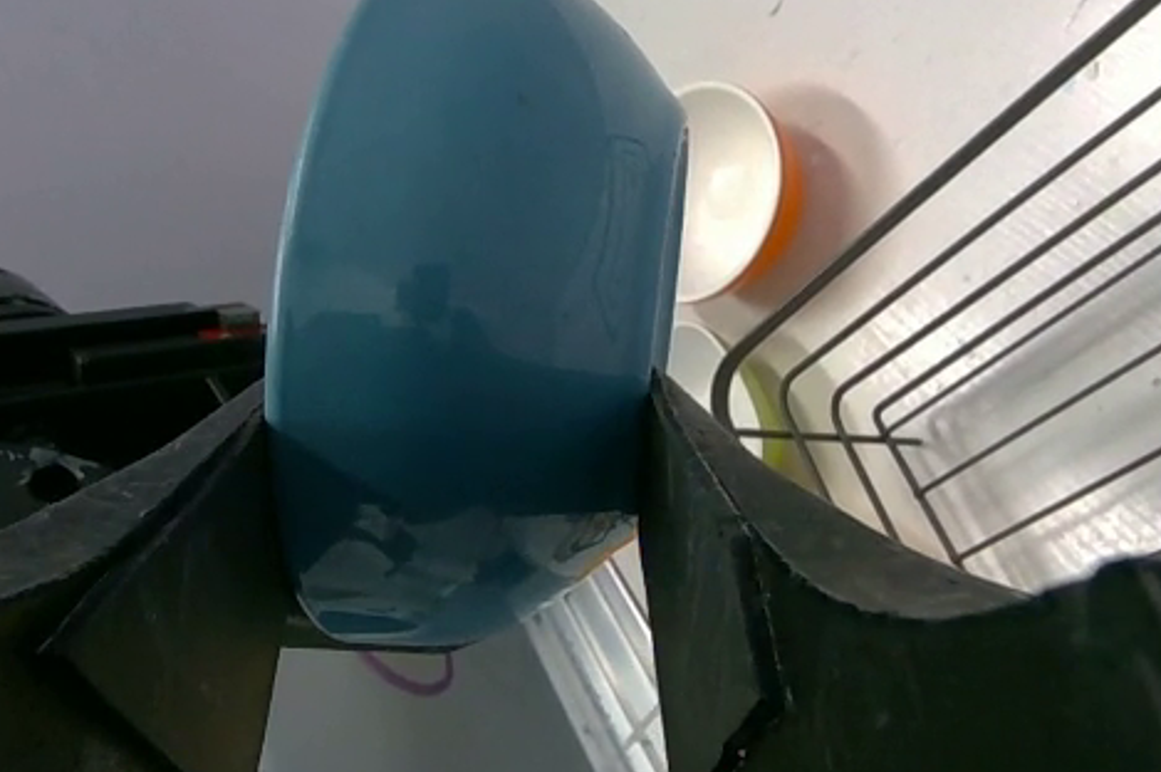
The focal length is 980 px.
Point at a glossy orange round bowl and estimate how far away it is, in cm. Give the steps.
Location: (746, 186)
Endpoints: (740, 87), (740, 285)
Span in the image = 285 − 87 = 198 px
True span ≈ 10.9 cm
Depth = focal length × true span / span in the image = 980 × 10.9 / 198 = 53.9 cm
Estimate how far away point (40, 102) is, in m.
0.701
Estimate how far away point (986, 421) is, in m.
0.418
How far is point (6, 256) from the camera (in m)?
0.768
